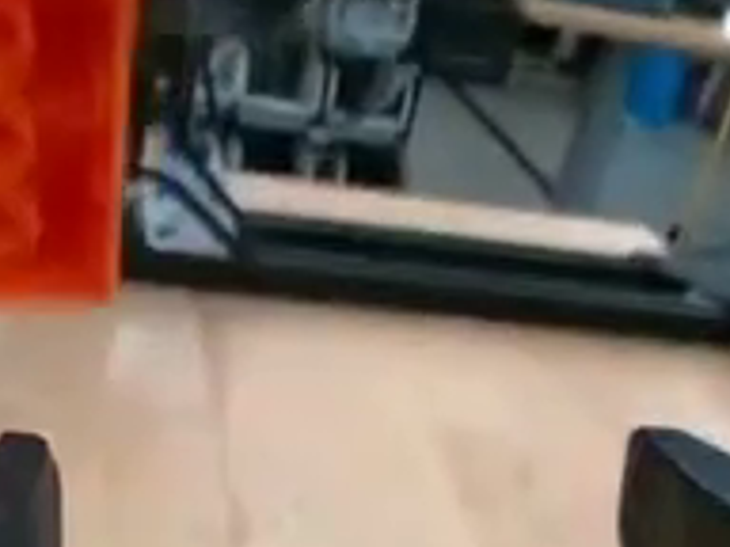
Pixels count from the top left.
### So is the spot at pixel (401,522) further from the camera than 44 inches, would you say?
Nope

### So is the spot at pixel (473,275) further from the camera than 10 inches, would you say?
Yep

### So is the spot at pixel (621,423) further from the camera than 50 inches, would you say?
Nope

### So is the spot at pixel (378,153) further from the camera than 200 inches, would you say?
Nope

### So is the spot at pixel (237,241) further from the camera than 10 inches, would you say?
Yep

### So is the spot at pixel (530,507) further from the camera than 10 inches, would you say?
Yep

